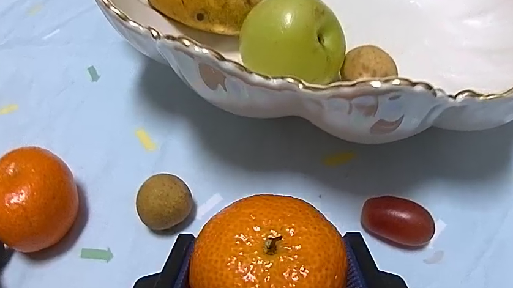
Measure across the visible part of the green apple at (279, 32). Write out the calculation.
Actual span ≈ 4.6 cm
Edge pixels: (241, 27), (344, 43)
Apparent span = sqrt((344 - 241)^2 + (43 - 27)^2) = 104 px
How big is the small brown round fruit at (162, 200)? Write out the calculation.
Actual span ≈ 2.2 cm
Edge pixels: (150, 176), (175, 225)
Apparent span = sqrt((175 - 150)^2 + (225 - 176)^2) = 55 px
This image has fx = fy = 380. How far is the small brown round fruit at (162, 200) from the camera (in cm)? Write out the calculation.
Depth = focal length * actual span / apparent span = 380 * 2.2 / 55 = 15.2 cm
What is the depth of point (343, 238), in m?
0.109
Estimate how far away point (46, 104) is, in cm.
19.1
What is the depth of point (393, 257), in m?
0.140
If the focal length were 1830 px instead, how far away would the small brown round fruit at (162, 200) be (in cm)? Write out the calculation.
Depth = focal length * actual span / apparent span = 1830 * 2.2 / 55 = 73.2 cm
